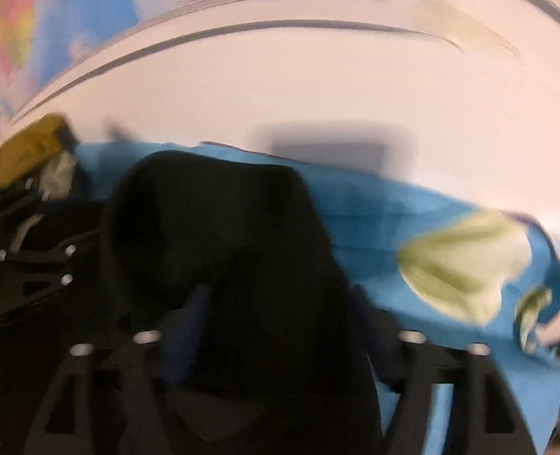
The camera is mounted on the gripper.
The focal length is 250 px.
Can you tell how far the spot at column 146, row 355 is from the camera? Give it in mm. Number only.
67

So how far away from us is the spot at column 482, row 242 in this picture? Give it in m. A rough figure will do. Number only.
0.13

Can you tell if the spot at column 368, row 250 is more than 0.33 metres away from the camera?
No.

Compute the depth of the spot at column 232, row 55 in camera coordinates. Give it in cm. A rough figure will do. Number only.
11

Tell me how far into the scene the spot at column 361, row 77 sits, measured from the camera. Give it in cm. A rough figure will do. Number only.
10

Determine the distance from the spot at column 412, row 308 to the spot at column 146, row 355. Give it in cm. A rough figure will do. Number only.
18

